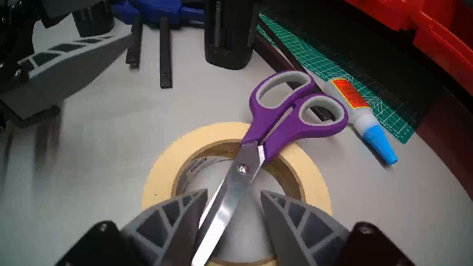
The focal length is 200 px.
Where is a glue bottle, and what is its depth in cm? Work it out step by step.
Location: (364, 119)
Endpoints: (353, 128), (373, 112)
Size in pixels = sqrt((373 - 353)**2 + (128 - 112)**2) = 26 px
Physical size ~ 2.5 cm
Distance from the camera = focal length * physical size / size in pixels = 200 * 2.5 / 26 = 19.2 cm
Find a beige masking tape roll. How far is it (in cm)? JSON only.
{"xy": [164, 179], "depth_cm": 11.9}
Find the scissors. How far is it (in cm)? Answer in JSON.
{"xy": [262, 136], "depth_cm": 13.5}
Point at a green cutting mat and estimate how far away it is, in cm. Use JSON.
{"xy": [341, 61], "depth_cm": 28.4}
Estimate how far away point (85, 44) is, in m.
0.10
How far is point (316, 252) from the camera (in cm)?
6.8
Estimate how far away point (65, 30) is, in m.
0.30
